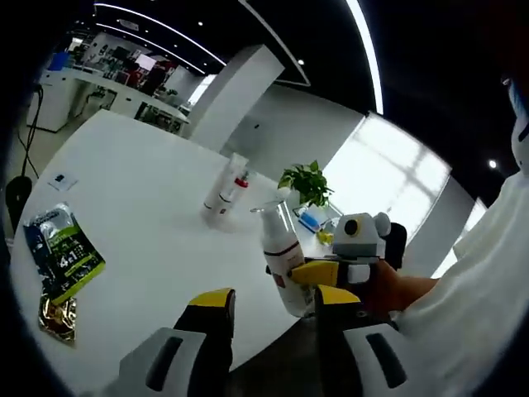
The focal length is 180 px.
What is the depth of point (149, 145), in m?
0.55
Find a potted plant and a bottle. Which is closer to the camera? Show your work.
Potted plant: at (306, 179), depth ≈ 119.9 cm
Bottle: at (282, 247), depth ≈ 14.6 cm
Depths: 14.6 < 119.9
Closer to the camera: bottle
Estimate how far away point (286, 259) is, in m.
0.15
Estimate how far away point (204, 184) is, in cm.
61.1
